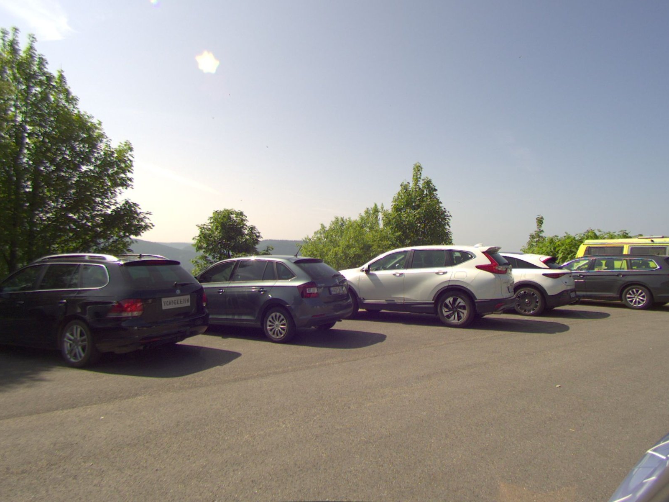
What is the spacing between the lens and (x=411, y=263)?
9.15 m

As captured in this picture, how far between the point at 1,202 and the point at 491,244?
15.4 m

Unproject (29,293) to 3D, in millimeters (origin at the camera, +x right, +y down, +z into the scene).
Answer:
(-4527, 614, 6091)

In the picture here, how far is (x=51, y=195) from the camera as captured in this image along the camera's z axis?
15.3 m

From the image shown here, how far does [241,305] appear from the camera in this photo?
7.35 metres

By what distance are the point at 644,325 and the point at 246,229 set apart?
16.3 meters

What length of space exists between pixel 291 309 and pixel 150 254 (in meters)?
2.46

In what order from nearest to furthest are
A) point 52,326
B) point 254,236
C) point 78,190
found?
point 52,326, point 78,190, point 254,236

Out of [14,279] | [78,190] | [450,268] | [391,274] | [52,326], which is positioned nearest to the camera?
[52,326]

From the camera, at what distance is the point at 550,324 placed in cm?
848

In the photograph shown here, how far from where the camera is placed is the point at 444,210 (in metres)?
17.5

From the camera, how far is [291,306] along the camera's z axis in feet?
22.5

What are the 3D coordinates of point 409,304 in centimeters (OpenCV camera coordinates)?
(160, 110, 891)

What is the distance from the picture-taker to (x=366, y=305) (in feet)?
31.1

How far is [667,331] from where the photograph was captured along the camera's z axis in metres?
7.92

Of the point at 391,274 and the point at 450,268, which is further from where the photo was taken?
the point at 391,274

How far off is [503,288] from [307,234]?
9.12 m

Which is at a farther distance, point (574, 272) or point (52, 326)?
point (574, 272)

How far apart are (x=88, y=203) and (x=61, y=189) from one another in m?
2.58

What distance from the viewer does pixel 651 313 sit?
397 inches

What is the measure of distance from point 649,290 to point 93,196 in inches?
673

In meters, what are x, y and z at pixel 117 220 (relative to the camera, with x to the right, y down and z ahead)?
(-7.40, -1.01, 14.01)

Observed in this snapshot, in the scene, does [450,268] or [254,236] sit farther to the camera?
[254,236]
